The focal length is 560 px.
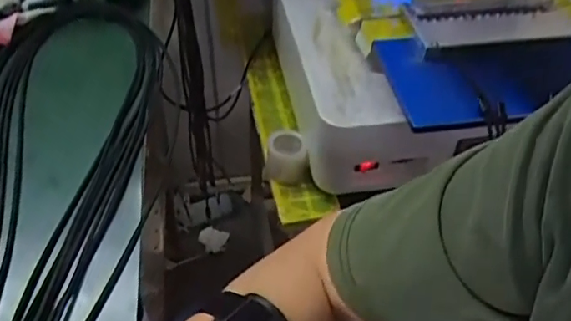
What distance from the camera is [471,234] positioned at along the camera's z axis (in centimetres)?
27.0

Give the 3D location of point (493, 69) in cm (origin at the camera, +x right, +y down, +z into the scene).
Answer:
(28.0, -12.2, 74.9)

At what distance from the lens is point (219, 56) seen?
1.165 m

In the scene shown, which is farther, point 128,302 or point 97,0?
point 128,302

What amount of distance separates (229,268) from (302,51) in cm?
79.1

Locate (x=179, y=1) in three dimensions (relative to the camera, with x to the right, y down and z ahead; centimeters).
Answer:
(-15.5, -23.3, 81.5)

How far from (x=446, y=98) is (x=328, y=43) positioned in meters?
0.190

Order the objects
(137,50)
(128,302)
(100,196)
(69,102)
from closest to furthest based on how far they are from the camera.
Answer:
1. (100,196)
2. (69,102)
3. (137,50)
4. (128,302)

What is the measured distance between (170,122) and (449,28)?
1.688ft

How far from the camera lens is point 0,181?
1.640 ft

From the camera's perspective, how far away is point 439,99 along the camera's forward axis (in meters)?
0.768

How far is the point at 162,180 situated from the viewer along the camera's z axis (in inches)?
43.71

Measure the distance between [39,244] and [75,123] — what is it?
13.0cm

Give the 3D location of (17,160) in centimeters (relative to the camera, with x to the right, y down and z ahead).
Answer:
(-25.1, 0.0, 52.2)

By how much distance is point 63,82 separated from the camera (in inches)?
23.94

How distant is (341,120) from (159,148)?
517mm

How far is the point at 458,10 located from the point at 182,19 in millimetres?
399

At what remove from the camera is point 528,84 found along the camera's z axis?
0.786 m

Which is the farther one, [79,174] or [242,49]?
[242,49]

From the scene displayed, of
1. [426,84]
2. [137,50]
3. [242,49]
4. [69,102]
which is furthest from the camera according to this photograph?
[242,49]

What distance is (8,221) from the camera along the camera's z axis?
0.471m

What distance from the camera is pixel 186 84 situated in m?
0.933

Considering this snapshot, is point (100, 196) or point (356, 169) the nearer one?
point (100, 196)
